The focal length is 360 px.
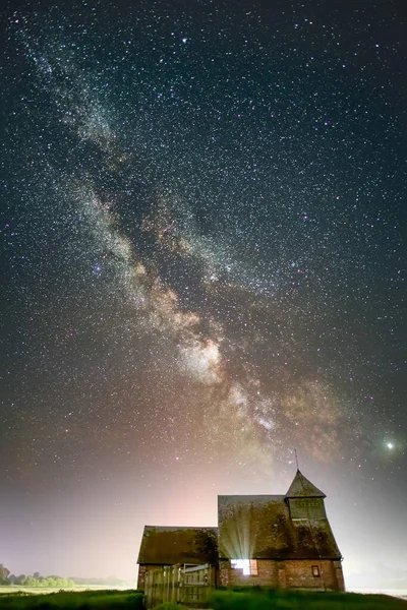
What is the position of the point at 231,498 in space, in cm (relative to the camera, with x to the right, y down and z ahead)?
(305, 2110, 3953)

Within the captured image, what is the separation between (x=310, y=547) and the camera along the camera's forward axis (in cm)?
3250

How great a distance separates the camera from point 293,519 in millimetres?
36125

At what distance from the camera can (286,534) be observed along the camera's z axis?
34.3m

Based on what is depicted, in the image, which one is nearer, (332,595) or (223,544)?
(332,595)

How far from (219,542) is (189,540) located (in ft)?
14.1

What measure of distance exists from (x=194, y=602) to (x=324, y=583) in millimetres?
20038

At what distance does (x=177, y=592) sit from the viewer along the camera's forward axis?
16000 mm

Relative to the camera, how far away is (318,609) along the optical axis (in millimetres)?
8039

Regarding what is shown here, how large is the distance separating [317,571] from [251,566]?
5595 millimetres

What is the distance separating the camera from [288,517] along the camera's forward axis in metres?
36.4

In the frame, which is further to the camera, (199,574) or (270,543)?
(270,543)

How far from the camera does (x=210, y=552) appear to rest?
3488cm

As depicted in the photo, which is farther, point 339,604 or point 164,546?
point 164,546

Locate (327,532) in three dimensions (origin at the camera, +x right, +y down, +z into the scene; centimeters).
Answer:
(1173, 2159, 3447)

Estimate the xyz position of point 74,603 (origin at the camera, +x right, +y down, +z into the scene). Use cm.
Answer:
(-609, 1413, 1719)

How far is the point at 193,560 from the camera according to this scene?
33625mm

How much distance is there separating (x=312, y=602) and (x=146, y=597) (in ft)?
43.9

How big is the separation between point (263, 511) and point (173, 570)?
24.3m

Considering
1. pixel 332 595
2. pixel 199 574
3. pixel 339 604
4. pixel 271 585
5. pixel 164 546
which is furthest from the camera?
pixel 164 546

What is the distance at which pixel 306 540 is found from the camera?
110 ft

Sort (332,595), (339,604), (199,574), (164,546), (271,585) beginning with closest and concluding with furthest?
(339,604), (332,595), (199,574), (271,585), (164,546)

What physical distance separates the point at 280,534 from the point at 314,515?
4.30 meters
